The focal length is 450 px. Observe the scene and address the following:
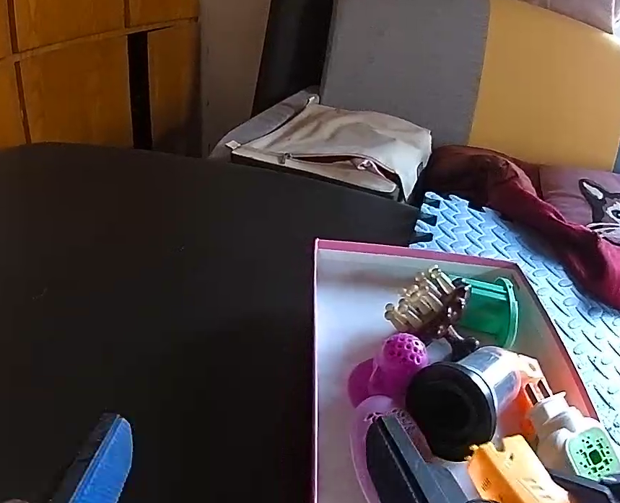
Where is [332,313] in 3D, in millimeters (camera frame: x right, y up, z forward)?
(17, -46, 327)

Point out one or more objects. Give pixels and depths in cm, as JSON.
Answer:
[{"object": "dark table", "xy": [78, 291], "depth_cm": 34.2}, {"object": "white bottle", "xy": [576, 439], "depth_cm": 19.6}]

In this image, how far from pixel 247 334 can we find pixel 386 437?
0.738 feet

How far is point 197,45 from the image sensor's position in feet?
4.36

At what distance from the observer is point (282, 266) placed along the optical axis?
0.40m

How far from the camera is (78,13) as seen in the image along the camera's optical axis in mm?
807

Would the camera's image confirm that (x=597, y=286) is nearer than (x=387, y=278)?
No

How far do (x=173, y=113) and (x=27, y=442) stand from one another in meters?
1.23

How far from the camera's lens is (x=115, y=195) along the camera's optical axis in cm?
49.6

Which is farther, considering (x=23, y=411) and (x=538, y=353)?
(x=538, y=353)

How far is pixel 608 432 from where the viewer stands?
0.26 m

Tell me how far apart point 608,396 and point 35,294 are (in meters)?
0.49

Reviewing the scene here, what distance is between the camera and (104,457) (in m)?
0.09

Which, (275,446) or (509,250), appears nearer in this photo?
(275,446)

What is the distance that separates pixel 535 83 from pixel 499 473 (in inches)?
38.61

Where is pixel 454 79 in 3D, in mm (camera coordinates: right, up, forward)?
(347, 407, 952)

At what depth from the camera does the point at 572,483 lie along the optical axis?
0.534ft

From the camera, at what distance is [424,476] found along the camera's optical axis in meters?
0.09
